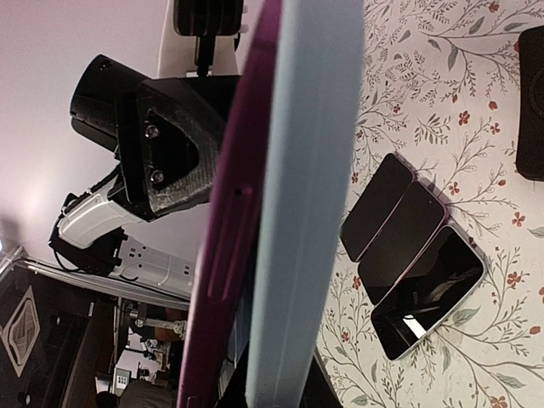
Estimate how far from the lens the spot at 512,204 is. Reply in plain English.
The spot at 512,204 is at a depth of 19 centimeters.
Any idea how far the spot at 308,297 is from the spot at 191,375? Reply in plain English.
The spot at 308,297 and the spot at 191,375 sit about 5 centimeters from each other.
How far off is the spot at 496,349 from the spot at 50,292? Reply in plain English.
The real-world distance between the spot at 50,292 and the spot at 496,349 is approximately 113 centimeters.
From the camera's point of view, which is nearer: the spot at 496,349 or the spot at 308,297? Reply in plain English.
Of the spot at 496,349 and the spot at 308,297, the lower depth value goes to the spot at 308,297.
